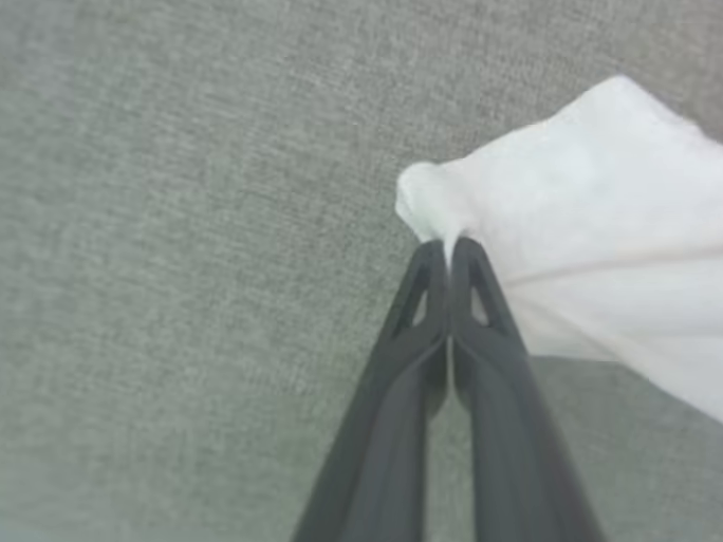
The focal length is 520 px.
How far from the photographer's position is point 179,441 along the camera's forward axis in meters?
0.13

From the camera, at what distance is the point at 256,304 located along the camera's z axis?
125 millimetres

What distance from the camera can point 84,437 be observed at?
0.14 meters

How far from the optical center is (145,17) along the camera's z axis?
122 mm

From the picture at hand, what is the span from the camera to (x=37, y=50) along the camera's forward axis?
0.411ft

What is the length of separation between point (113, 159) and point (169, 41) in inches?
1.14

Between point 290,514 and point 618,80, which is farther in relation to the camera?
point 290,514

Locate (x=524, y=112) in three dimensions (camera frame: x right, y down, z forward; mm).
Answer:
(37, -37, 113)

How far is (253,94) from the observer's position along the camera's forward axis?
120 mm

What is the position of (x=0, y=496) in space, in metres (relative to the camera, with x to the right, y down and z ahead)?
(-0.082, 0.051, 0.140)

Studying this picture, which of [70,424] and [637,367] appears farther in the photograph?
[70,424]

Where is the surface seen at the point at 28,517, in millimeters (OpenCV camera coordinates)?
(-76, 56, 140)

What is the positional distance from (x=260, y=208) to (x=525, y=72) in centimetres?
6.8

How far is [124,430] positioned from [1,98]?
3.10 inches

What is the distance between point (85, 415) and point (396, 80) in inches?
4.08

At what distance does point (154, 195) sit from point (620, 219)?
0.336ft

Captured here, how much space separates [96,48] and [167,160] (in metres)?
0.03

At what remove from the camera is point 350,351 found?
0.406 ft

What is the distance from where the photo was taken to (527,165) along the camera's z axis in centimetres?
10.9

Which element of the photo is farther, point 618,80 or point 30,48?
point 30,48

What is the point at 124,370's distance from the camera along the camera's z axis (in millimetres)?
131
